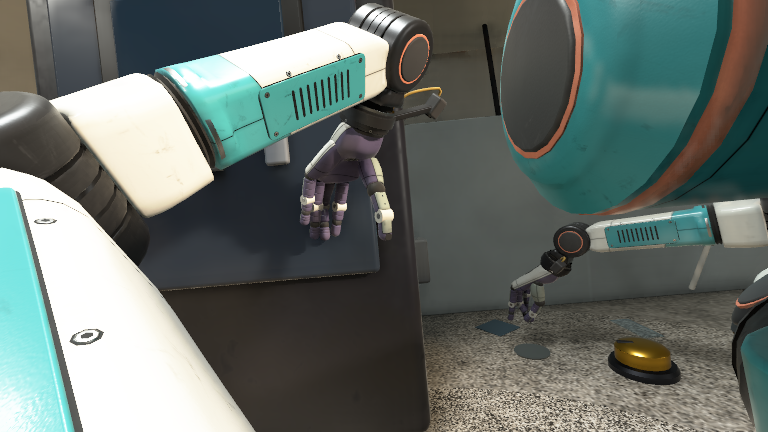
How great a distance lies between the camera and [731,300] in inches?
37.89

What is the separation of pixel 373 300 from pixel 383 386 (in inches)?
5.56

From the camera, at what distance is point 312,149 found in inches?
19.06

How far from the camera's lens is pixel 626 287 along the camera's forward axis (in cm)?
105.0

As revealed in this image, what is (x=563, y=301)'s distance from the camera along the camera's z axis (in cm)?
105.7

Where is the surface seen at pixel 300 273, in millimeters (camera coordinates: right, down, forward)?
(-130, 89, 490)

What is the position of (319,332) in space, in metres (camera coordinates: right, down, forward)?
(-0.104, 0.189, 0.511)

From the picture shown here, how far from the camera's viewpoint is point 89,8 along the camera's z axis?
19.13 inches

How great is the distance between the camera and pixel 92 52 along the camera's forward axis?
488 mm

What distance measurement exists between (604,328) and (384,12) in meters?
0.95

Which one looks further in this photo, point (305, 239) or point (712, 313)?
point (712, 313)

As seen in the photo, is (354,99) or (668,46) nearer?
(668,46)

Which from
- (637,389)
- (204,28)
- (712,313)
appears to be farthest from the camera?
(712,313)

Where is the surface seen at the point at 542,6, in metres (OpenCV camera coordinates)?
(0.064, -0.084, 0.127)

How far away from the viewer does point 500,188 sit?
3.447ft

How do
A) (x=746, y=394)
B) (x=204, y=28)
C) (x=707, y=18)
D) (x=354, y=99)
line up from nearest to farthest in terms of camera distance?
(x=707, y=18) < (x=746, y=394) < (x=354, y=99) < (x=204, y=28)

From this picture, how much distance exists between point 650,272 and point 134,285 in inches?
53.67

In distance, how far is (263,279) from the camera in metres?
0.49

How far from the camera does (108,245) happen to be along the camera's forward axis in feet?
0.32

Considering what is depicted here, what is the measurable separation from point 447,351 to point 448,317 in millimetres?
240

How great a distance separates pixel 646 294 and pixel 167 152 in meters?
1.35

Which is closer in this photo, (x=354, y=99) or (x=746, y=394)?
(x=746, y=394)

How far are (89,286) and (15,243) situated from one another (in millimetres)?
26
